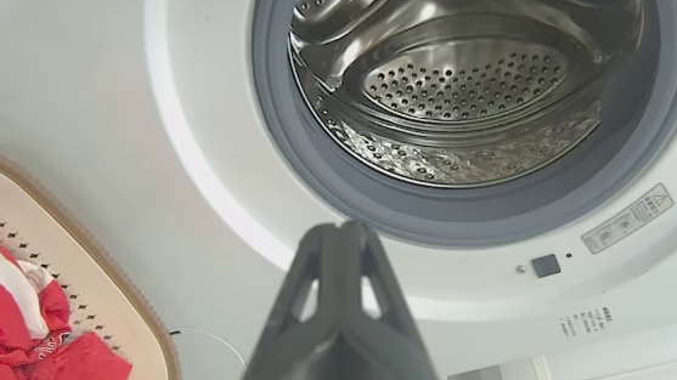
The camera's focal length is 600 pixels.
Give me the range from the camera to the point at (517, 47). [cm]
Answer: Around 82.1 cm
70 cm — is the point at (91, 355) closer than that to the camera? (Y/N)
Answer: Y
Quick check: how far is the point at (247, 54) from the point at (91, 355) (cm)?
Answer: Around 31.0 cm
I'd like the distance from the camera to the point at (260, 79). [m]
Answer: Around 0.493 m
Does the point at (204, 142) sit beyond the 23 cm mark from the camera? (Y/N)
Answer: Y
